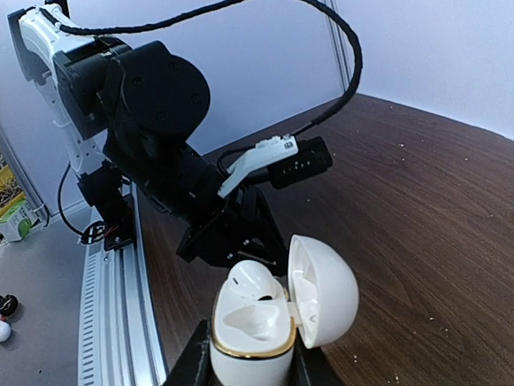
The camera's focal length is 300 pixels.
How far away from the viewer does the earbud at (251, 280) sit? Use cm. 9.2 centimetres
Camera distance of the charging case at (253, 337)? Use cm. 6.8 centimetres
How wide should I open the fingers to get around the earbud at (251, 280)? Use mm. 16 millimetres
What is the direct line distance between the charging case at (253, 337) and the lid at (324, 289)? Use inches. 0.9 inches
